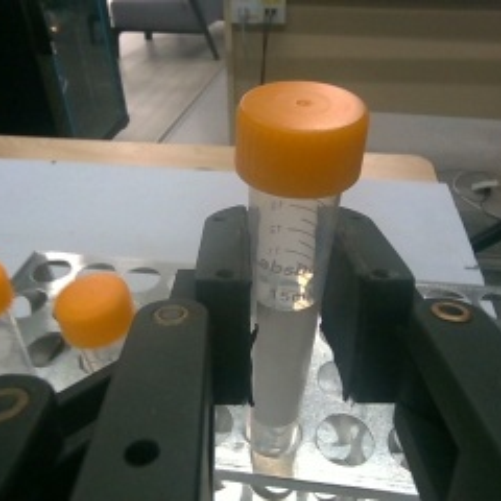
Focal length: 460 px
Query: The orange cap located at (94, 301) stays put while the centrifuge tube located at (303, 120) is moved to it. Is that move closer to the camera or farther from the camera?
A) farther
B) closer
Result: A
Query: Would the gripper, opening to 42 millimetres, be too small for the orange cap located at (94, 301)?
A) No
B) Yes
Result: A
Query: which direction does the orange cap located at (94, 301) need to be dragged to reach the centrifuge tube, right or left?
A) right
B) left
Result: A
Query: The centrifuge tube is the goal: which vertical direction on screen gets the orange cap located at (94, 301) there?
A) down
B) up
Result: B
